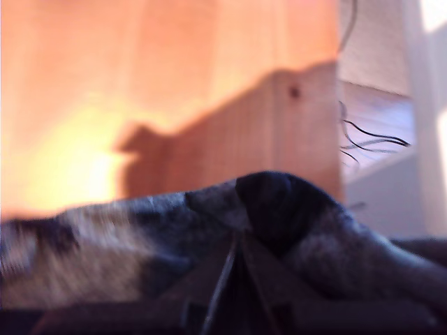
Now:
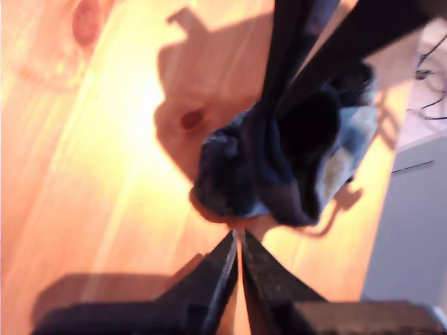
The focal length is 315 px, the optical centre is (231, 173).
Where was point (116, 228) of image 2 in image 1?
out of view
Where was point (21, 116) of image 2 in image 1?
out of view
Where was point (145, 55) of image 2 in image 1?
out of view
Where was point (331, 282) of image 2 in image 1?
out of view
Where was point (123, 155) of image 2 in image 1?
out of view
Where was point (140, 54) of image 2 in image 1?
out of view
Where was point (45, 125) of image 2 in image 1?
out of view
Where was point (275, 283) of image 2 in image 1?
on the gripper
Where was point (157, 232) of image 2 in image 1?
out of view
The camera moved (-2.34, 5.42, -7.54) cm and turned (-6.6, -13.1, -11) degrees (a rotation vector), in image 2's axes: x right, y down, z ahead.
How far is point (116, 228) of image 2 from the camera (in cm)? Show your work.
In image 1: out of view, so can't triangulate
Depth: about 20.4 cm
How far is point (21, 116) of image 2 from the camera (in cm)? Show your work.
In image 1: out of view, so can't triangulate
Depth: about 20.1 cm
